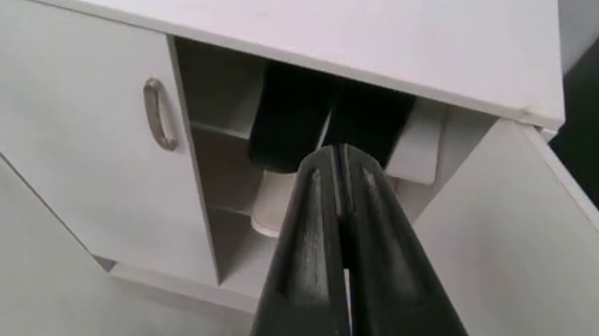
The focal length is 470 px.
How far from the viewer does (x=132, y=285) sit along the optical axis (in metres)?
0.960

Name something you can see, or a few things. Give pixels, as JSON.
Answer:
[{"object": "open flat white door", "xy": [564, 304]}]

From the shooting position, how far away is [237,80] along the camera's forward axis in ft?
1.929

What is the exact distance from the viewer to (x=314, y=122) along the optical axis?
56.5 cm

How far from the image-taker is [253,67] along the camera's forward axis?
59.9cm
